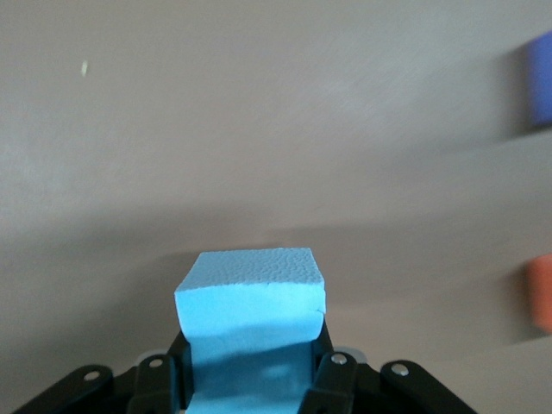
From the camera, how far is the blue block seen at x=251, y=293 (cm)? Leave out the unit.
13.0

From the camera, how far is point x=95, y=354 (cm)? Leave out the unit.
25.4

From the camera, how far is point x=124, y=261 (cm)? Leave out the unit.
24.5

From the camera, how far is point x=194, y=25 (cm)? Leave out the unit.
22.4

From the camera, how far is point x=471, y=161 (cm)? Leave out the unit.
24.9

